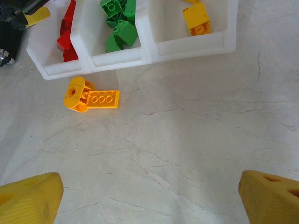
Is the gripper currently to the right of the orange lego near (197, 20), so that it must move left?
No
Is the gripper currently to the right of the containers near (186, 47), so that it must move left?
No
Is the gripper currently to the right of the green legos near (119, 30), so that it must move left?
Yes
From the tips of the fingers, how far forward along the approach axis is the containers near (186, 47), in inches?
About 8.2 in
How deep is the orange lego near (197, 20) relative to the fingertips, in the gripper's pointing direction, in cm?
About 23.6 cm
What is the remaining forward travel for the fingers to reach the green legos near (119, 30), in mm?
About 291 mm
